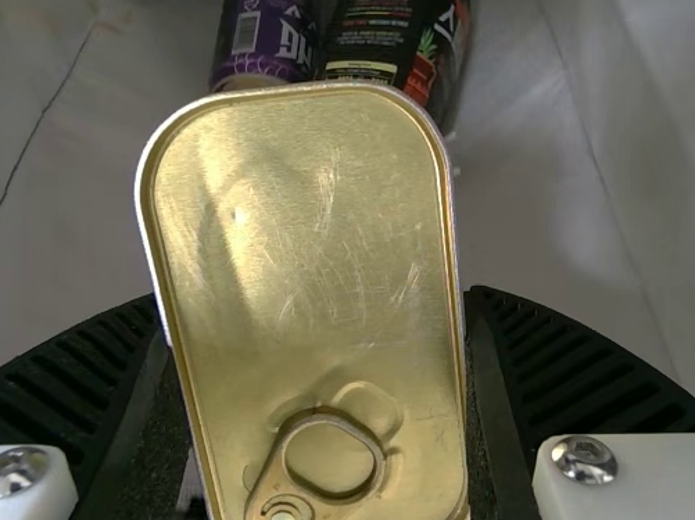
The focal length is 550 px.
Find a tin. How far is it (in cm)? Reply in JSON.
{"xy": [301, 250], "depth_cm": 10.0}
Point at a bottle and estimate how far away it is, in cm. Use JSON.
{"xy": [398, 14], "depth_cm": 25.9}
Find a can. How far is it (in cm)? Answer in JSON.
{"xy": [267, 0], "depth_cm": 27.5}
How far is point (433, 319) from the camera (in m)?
0.104
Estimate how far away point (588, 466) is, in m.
0.062
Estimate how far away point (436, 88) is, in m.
0.262
